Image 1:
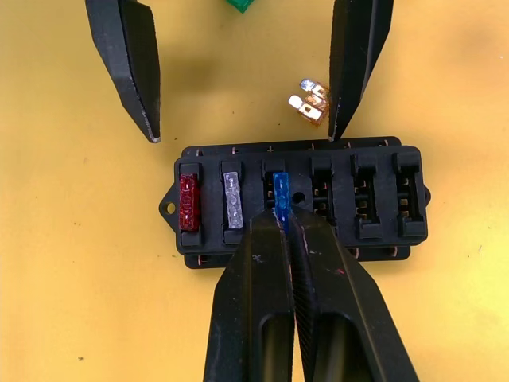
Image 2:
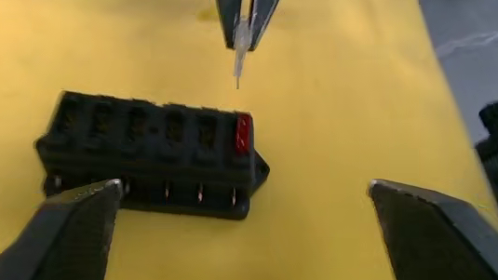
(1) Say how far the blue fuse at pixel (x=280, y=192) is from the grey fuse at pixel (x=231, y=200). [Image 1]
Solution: A straight line from the blue fuse at pixel (x=280, y=192) to the grey fuse at pixel (x=231, y=200) would be 1.7 cm long.
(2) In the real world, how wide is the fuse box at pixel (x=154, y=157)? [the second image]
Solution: From the image, the width of the fuse box at pixel (x=154, y=157) is estimated at 4.6 cm.
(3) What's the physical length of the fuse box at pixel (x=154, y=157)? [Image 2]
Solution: The longest measurement of the fuse box at pixel (x=154, y=157) is around 10.3 cm.
